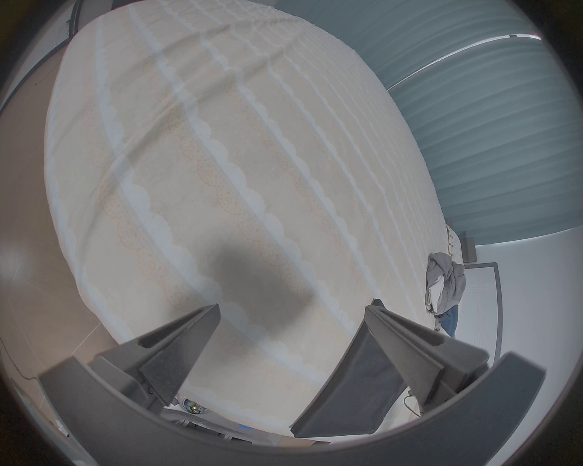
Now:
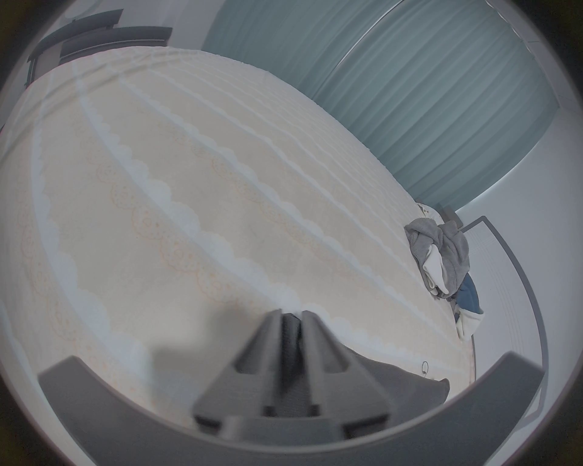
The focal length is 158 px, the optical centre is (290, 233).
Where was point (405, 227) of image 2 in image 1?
[430, 255]
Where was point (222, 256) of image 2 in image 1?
[369, 276]
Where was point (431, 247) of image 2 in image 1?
[440, 277]
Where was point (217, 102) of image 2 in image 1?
[355, 136]
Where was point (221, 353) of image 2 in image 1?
[364, 314]
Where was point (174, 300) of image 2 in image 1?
[358, 295]
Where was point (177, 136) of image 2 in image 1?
[350, 192]
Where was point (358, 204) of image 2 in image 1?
[410, 240]
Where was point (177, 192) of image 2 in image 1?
[358, 242]
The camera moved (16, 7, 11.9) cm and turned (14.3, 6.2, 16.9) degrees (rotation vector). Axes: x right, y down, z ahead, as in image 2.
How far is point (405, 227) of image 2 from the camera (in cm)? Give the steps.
Same point in image 1: (430, 255)
Lens distortion: too large to triangulate
Estimated depth ≈ 37.8 cm
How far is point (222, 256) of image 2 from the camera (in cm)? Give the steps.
Same point in image 1: (369, 276)
Lens distortion: too large to triangulate
Estimated depth ≈ 9.4 cm
